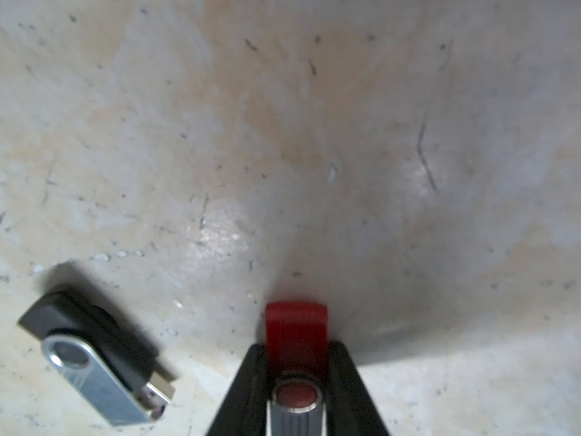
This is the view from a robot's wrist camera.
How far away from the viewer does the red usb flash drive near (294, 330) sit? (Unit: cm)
I'd estimate 8 cm.

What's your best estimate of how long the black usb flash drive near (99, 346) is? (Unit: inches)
Best guess, 2 in.

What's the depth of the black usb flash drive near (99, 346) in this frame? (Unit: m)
About 0.08 m from the camera.

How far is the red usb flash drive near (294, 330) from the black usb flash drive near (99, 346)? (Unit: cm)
Best guess: 6 cm.

